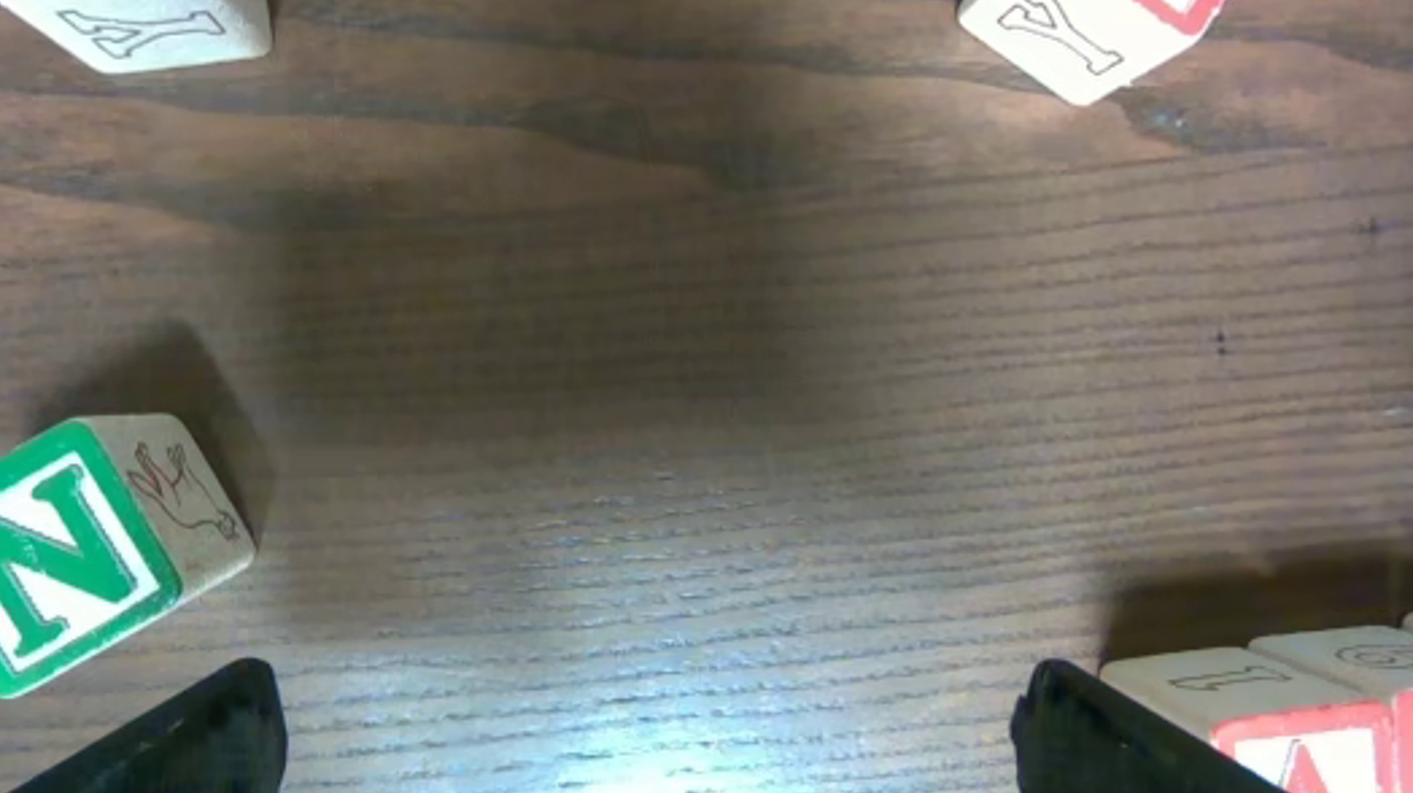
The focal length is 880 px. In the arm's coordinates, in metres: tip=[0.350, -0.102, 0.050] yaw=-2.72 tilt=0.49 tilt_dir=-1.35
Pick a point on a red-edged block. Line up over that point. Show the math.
Red-edged block: pixel (1406, 670)
Going straight down, the gripper lands at: (599, 604)
Gap right in the image ≈ 0.133 m
Gap up in the image ≈ -0.008 m
Image right, in the arm's axes = (cos(yaw), sin(yaw)) = (cos(-2.72), sin(-2.72)) = (-0.912, -0.409)
Image up, in the arm's axes = (-sin(yaw), cos(yaw)) = (0.409, -0.912)
Move = gap right × image right + gap up × image up = 0.133 × (-0.912, -0.409) + (-0.008) × (0.409, -0.912) = (-0.125, -0.047) m
Target = tip + move = (0.350, -0.102) + (-0.125, -0.047) = (0.225, -0.149) m
Distance to move = √((-0.125)² + (-0.047)²) = 0.134 m
Lined up before the move (within 0.02 m)? 0.134 ≥ 0.02, so no
